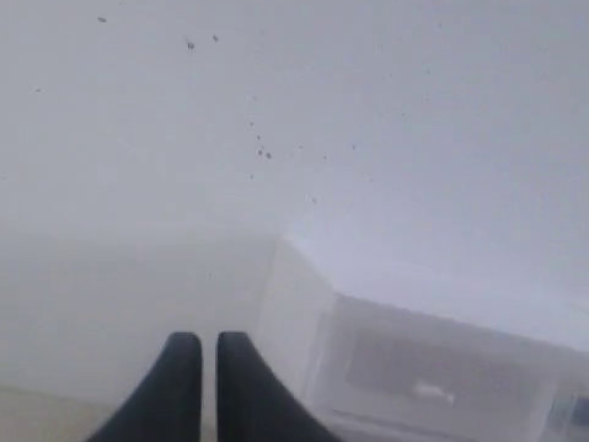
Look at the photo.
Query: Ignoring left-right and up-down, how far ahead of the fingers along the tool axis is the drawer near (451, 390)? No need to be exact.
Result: 0.29 m.
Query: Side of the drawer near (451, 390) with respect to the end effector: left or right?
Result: Right.
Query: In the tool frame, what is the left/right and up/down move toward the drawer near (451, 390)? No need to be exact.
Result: 0.18 m right / 0.20 m down.
